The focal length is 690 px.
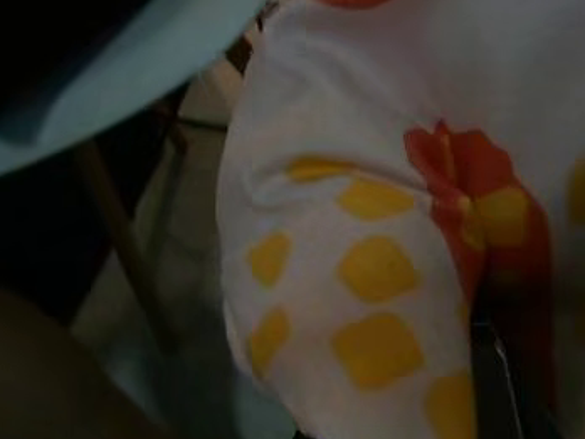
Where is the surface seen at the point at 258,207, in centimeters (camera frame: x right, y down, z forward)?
(-0.4, -0.2, 9.1)

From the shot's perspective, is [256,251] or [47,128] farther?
[47,128]

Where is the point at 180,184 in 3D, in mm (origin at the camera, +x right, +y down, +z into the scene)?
(-164, -52, 1035)

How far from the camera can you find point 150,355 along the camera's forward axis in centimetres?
88.1

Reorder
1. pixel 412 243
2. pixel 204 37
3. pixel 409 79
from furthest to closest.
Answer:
pixel 204 37, pixel 409 79, pixel 412 243

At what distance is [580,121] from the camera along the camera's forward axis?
0.269 ft

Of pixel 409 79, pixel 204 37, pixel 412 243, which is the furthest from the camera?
pixel 204 37

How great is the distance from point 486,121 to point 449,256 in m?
0.025

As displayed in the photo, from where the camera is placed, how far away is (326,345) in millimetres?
69

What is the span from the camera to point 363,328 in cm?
6.9

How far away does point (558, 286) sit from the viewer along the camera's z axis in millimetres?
87

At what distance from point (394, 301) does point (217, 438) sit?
2.484ft

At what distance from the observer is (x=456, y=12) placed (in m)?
0.097

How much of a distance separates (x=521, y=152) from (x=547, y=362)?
0.095 ft

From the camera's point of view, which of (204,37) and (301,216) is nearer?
(301,216)

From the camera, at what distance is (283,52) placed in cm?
10.5

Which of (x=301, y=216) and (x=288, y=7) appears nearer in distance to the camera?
(x=301, y=216)

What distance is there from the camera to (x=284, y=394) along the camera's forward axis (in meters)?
0.070

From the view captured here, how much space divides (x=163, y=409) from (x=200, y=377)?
0.190ft

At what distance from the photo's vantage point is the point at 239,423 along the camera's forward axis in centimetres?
78.0

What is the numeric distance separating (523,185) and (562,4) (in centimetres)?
2.4

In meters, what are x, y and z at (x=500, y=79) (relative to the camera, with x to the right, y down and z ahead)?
(0.028, -0.019, 0.091)

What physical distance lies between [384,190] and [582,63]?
1.17 inches
